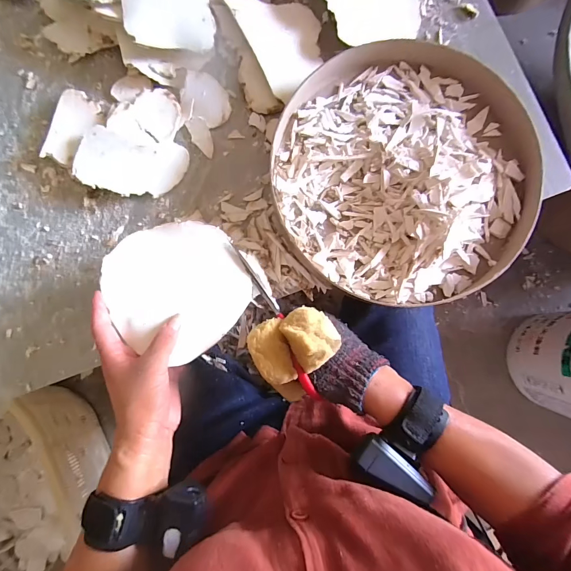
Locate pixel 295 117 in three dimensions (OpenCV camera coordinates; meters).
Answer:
(0.012, -0.204, 0.397)

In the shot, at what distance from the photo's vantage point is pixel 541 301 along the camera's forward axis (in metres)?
0.857

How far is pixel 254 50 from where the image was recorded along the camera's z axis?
0.402m

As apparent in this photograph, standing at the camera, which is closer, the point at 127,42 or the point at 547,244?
the point at 127,42

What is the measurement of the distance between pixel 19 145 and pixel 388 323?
54.3 centimetres

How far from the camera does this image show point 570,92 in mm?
572

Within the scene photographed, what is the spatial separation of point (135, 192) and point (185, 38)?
7.86 inches

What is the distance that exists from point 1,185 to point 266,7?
41.2 centimetres

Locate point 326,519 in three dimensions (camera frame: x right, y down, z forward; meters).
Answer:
(0.030, 0.170, 0.237)

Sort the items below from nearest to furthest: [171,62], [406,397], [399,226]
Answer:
1. [406,397]
2. [399,226]
3. [171,62]

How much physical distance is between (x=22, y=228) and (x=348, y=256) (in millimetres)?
417

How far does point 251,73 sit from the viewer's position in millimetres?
411

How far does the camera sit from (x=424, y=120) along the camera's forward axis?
0.394 meters

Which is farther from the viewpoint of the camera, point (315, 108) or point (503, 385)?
point (503, 385)

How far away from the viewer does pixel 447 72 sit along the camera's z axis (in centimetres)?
40.9

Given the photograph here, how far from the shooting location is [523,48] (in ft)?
3.133

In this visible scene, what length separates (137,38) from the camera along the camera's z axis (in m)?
0.393

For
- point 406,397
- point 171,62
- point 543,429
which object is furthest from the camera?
point 543,429

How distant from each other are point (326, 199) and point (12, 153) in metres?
0.419

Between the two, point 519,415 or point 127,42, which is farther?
point 519,415

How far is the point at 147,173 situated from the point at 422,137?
33.9 cm

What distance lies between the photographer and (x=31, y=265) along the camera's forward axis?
419 millimetres

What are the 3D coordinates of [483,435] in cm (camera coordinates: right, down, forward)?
(16.6, 12.5, 27.3)
